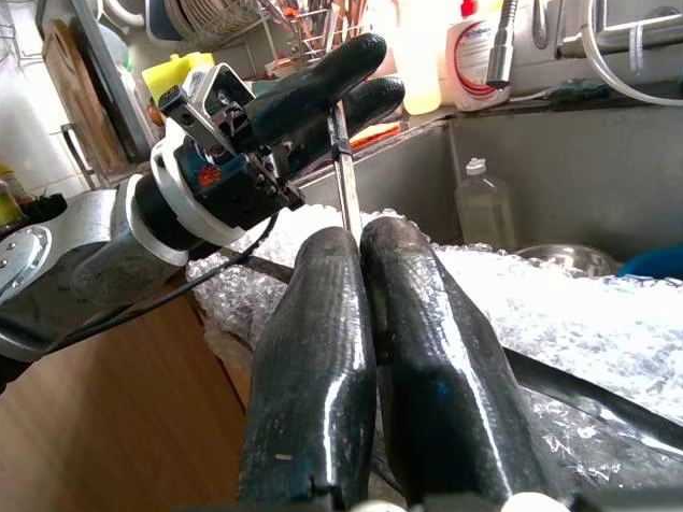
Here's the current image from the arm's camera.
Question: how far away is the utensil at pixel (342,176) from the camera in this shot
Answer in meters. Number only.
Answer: 0.13

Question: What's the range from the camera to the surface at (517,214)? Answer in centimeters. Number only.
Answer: 65

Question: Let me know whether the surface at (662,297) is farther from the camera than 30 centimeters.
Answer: no

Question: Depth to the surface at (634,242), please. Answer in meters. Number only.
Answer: 0.55

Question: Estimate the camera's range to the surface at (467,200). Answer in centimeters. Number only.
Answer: 67

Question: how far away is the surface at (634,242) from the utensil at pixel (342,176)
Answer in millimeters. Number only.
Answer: 565

